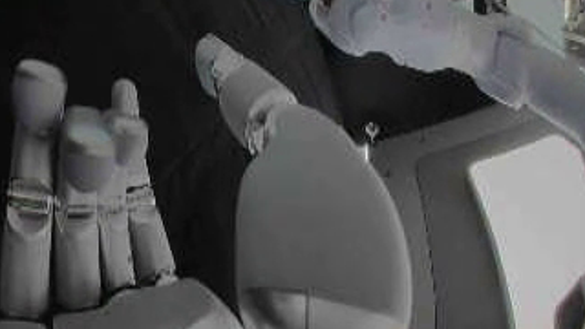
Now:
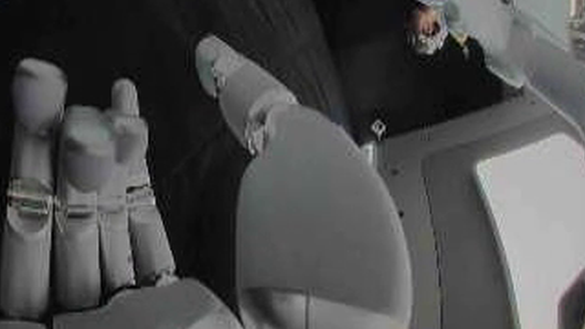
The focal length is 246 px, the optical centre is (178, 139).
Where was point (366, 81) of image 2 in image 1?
[360, 81]
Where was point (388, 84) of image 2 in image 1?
[382, 85]
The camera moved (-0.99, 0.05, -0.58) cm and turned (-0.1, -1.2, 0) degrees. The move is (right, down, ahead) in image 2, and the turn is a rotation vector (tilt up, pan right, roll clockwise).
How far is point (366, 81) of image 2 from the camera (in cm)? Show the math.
Match in image 1: (360, 81)
Lens distortion: too large to triangulate
Depth by eye: about 267.3 cm
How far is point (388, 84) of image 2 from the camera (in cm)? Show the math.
Match in image 1: (382, 85)
Lens distortion: too large to triangulate
Depth by eye: about 251.5 cm
